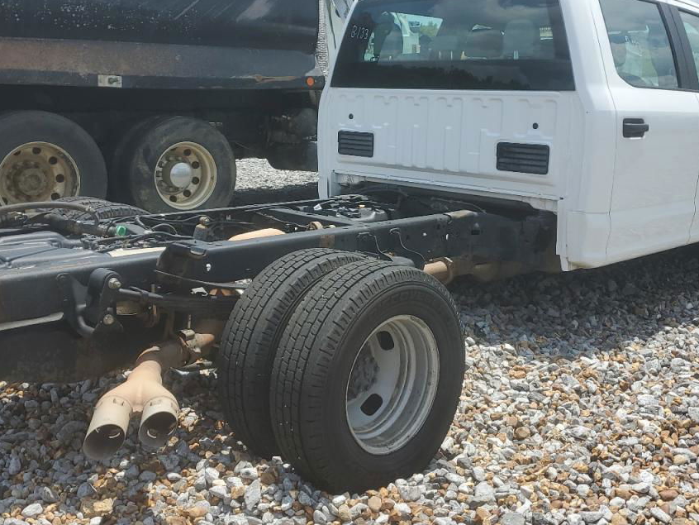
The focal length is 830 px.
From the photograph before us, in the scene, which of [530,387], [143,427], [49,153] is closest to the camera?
[143,427]

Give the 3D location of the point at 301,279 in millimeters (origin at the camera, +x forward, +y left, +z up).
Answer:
(3064, 174, -63)

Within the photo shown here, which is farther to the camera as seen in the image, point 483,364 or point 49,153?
point 49,153

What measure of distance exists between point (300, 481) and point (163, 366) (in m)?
0.66

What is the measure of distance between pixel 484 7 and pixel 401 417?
8.59 ft

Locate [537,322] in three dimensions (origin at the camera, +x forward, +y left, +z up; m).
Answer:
(5.10, -1.16, -0.36)

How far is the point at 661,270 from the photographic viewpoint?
633 cm

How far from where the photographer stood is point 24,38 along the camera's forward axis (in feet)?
21.4

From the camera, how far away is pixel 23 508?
116 inches

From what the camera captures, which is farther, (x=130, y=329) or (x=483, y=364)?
(x=483, y=364)

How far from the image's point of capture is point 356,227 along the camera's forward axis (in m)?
3.84

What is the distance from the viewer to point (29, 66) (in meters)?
6.54

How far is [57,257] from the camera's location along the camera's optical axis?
3.29 metres

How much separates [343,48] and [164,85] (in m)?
2.38

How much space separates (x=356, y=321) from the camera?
2.90 metres

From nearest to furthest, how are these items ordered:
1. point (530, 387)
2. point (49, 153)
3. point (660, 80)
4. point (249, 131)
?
point (530, 387) → point (660, 80) → point (49, 153) → point (249, 131)

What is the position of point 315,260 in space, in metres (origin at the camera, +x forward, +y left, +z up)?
(3.20, 0.13, 0.01)

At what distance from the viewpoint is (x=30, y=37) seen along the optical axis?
655 centimetres

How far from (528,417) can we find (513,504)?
789 mm

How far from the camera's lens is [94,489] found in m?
3.03

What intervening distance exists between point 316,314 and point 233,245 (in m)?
0.60

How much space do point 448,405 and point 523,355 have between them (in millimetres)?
1359

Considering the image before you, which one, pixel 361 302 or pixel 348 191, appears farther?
pixel 348 191
